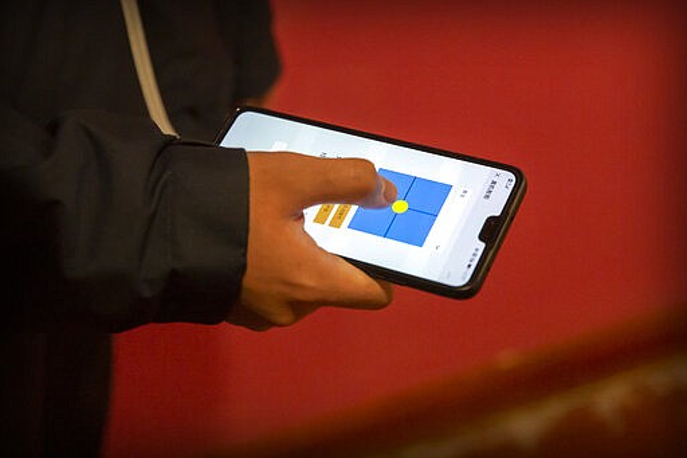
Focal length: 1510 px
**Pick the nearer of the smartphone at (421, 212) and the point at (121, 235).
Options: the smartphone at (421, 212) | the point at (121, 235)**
the point at (121, 235)

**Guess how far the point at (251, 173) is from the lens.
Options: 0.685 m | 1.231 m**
0.685 m

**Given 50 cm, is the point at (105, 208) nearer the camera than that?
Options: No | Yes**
No

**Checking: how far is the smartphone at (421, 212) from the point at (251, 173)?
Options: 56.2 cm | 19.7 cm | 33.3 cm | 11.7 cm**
11.7 cm

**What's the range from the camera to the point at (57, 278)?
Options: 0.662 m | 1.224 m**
0.662 m

